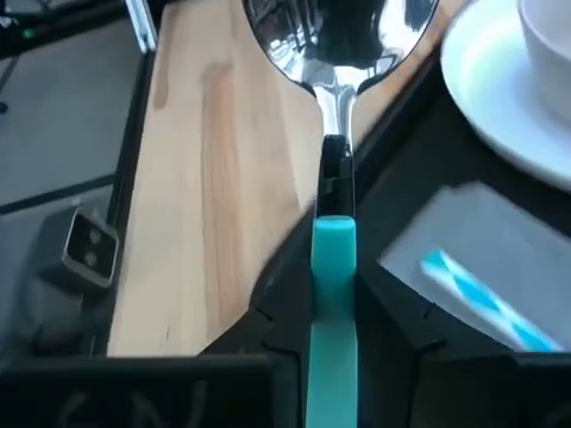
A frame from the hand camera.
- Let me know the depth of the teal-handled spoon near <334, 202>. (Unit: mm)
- Looks like 100 millimeters.
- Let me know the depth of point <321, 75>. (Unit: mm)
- Looks like 111 millimeters.
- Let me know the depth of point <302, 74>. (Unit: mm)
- Looks like 112 millimeters.
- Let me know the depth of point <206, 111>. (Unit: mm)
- Looks like 385 millimeters.
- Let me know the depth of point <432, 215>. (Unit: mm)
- Looks like 247 millimeters.
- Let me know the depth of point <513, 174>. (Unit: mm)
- Looks like 251 millimeters.
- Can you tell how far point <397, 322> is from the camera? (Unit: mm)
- Depth: 69 millimeters.
